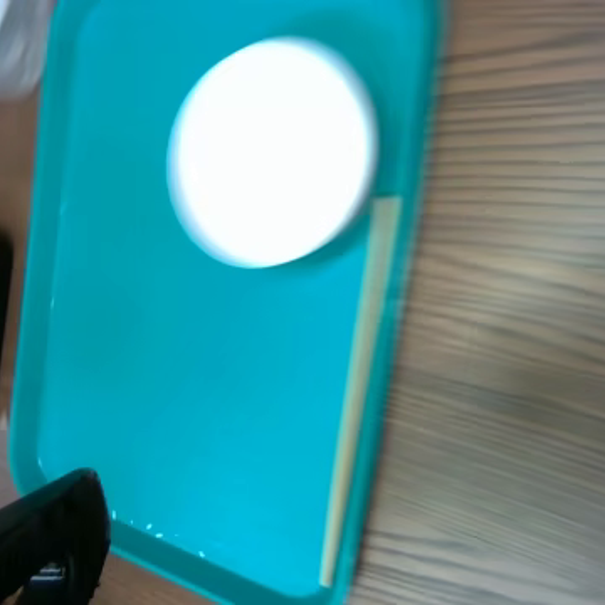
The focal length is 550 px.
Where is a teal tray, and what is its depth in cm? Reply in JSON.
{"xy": [170, 422], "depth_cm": 38.5}
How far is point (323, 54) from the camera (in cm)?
32.8
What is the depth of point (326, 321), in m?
0.333
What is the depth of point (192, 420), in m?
0.377
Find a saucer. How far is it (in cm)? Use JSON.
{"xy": [274, 153], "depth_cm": 32.7}
